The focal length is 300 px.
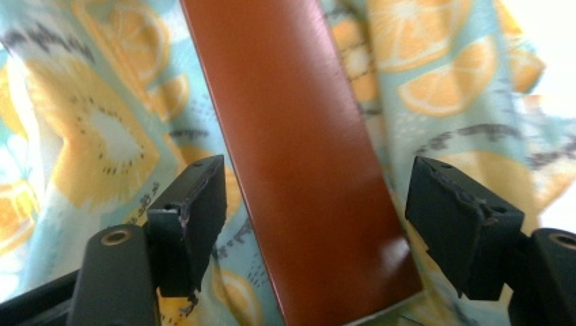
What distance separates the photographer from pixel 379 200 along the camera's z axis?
0.092 m

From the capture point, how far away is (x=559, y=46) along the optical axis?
0.147 metres

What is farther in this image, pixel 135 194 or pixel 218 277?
pixel 218 277

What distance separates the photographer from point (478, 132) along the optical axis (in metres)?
0.096

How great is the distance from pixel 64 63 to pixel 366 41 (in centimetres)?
14.0

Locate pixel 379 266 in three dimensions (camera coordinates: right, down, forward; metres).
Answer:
(0.028, 0.032, 0.091)

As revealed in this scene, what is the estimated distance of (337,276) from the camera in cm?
9.1

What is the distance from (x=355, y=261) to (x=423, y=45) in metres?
0.084

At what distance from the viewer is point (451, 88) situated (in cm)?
10.4

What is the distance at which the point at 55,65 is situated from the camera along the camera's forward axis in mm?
76

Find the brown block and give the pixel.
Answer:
(299, 148)

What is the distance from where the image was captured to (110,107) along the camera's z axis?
0.294 feet

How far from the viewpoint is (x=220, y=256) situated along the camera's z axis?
0.145 meters

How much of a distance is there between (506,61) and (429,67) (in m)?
0.023

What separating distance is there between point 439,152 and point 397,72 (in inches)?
1.43

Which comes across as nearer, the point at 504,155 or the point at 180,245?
the point at 180,245

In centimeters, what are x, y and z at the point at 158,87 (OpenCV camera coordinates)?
(-6.5, -3.8, 14.8)

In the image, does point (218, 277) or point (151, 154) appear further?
point (218, 277)
